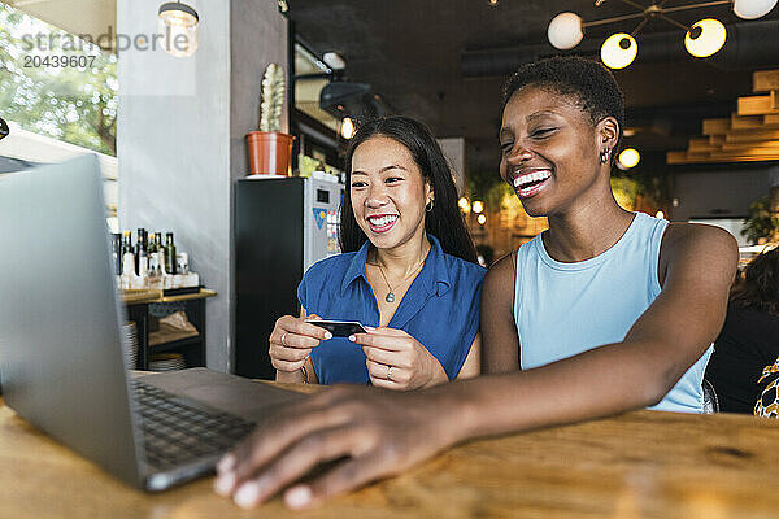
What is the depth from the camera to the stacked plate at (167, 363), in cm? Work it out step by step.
Opposite edges: (149, 363), (185, 363)
Actual span parallel to the image plane ≈ 21.5 cm
Span in pixels = 185 − 149 = 36 px
Focal length ≈ 540 px
Distance = focal length × actual span / span in pixels = 540 × 21.5 / 36 = 322.5 cm
